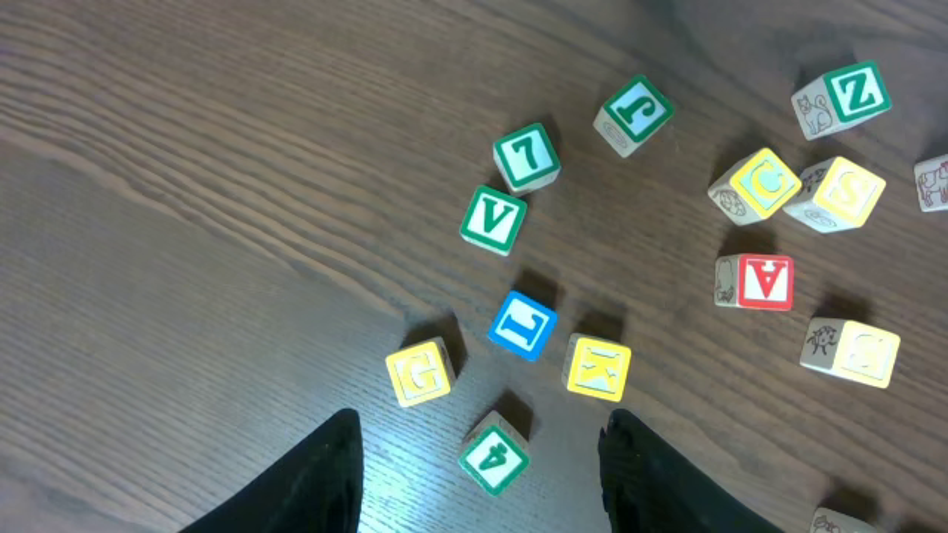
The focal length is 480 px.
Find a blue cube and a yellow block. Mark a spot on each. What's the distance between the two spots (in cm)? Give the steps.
Blue cube: at (525, 323), depth: about 26.4 cm
Yellow block: at (419, 375), depth: about 26.6 cm
Offset across the image: about 6.5 cm
Depth offset = 26.6 - 26.4 = 0.2 cm
Straight-line distance = sqrt(offset across the image^2 + depth offset^2) = sqrt(6.5^2 + 0.2^2) = 6.5 cm
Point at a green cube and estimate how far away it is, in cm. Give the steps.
Location: (495, 215)
Opposite edges: (483, 246), (503, 195)
Size in the image = sqrt((503 - 483)^2 + (246 - 195)^2) = 55 px
True size: about 3.1 cm
Depth = focal length * true size / size in the image = 480 * 3.1 / 55 = 27.1 cm
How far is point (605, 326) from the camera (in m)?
0.292
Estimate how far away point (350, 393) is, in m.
0.298
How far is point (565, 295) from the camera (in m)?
0.294
